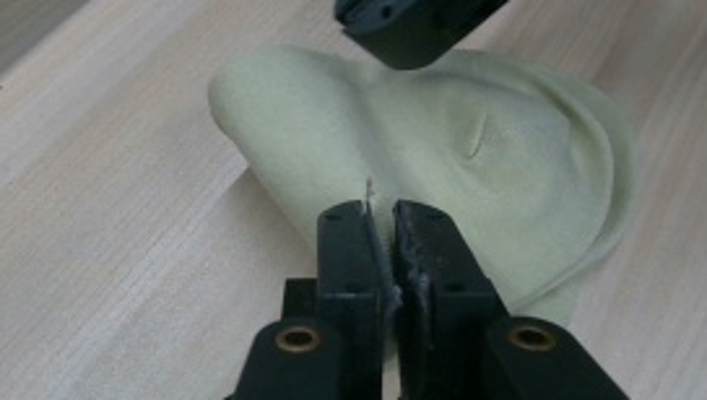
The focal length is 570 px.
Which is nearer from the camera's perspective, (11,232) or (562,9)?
(11,232)

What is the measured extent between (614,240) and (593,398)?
12.5 centimetres

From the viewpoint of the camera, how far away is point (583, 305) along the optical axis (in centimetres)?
15.8

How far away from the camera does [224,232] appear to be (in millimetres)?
154

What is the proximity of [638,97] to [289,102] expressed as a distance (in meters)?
0.133

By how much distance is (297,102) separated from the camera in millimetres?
110

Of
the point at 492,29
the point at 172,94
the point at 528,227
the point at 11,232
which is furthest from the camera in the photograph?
the point at 492,29

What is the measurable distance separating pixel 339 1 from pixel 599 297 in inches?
4.20

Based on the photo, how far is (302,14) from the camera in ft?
0.614

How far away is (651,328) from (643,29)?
0.107 metres

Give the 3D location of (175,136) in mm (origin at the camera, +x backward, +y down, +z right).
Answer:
(-164, -19, -52)

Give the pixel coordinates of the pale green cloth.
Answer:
(461, 162)

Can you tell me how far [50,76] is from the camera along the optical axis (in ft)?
0.548

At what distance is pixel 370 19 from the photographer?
0.126 meters

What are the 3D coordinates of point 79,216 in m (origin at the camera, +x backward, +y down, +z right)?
(-0.151, 0.005, -0.075)

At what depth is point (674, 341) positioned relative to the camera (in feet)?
0.515

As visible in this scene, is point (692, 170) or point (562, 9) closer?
point (692, 170)

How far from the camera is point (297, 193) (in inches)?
4.37
